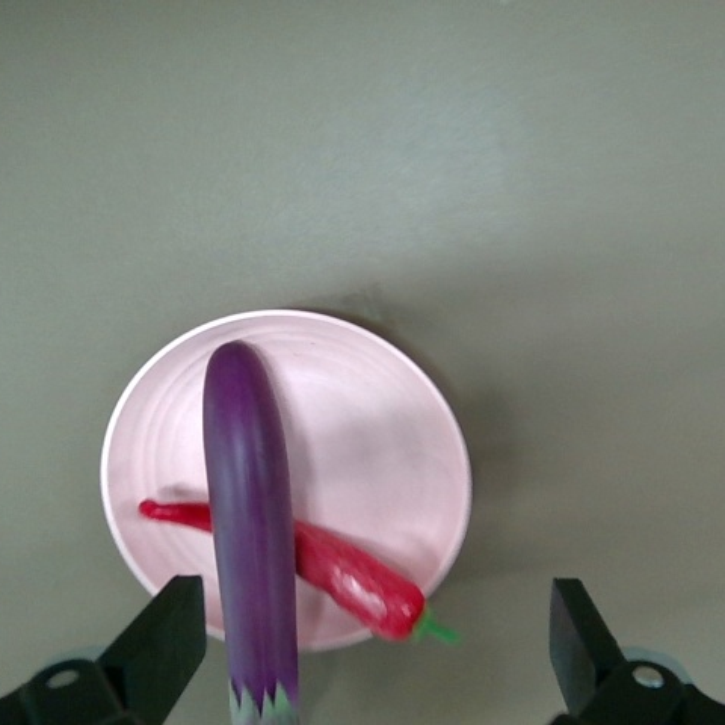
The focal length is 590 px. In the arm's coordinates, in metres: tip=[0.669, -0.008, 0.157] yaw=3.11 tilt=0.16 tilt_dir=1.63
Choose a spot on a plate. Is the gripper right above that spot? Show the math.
Plate: pixel (382, 438)
Going straight down, the gripper lands at: (393, 410)
Gap right in the image ≈ -0.006 m
Gap up in the image ≈ -0.017 m
Image right, in the arm's axes = (cos(yaw), sin(yaw)) = (cos(3.11), sin(3.11)) = (-1.000, 0.032)
Image up, in the arm's axes = (-sin(yaw), cos(yaw)) = (-0.032, -1.000)
Move = gap right * image right + gap up * image up = -0.006 * (-1.000, 0.032) + (-0.017) * (-0.032, -1.000) = (0.007, 0.017) m
Goal = tip + move = (0.669, -0.008) + (0.007, 0.017) = (0.676, 0.009) m
Distance to move = sqrt(0.007^2 + 0.017^2) = 0.018 m
Lined up (within 0.02 m)? 0.018 < 0.02, so yes
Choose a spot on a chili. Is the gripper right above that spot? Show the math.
Chili: pixel (360, 580)
Going straight down, the gripper lands at: (393, 410)
Gap right in the image ≈ -0.020 m
Gap up in the image ≈ -0.089 m
Image right, in the arm's axes = (cos(yaw), sin(yaw)) = (cos(3.11), sin(3.11)) = (-1.000, 0.032)
Image up, in the arm's axes = (-sin(yaw), cos(yaw)) = (-0.032, -1.000)
Move = gap right * image right + gap up * image up = -0.020 * (-1.000, 0.032) + (-0.089) * (-0.032, -1.000) = (0.023, 0.088) m
Goal = tip + move = (0.669, -0.008) + (0.023, 0.088) = (0.692, 0.080) m
Distance to move = sqrt(0.023^2 + 0.088^2) = 0.091 m
Lined up (within 0.02 m)? 0.091 >= 0.02, so no
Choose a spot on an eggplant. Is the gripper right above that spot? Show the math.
Eggplant: pixel (249, 500)
Going straight down, the gripper lands at: (393, 410)
Gap right in the image ≈ -0.069 m
Gap up in the image ≈ -0.028 m
Image right, in the arm's axes = (cos(yaw), sin(yaw)) = (cos(3.11), sin(3.11)) = (-1.000, 0.032)
Image up, in the arm's axes = (-sin(yaw), cos(yaw)) = (-0.032, -1.000)
Move = gap right * image right + gap up * image up = -0.069 * (-1.000, 0.032) + (-0.028) * (-0.032, -1.000) = (0.070, 0.026) m
Goal = tip + move = (0.669, -0.008) + (0.070, 0.026) = (0.739, 0.018) m
Distance to move = sqrt(0.070^2 + 0.026^2) = 0.075 m
Lined up (within 0.02 m)? 0.075 >= 0.02, so no
